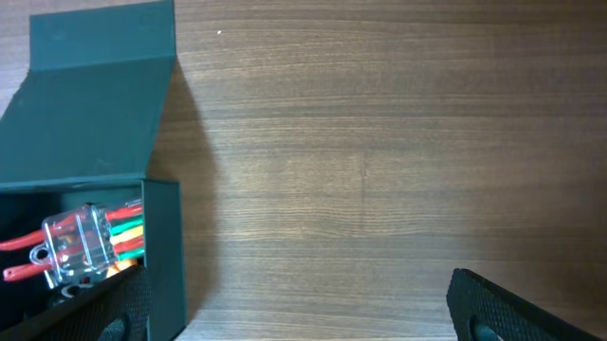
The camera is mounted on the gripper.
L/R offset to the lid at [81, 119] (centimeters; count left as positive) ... 25.6
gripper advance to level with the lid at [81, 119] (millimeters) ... 271
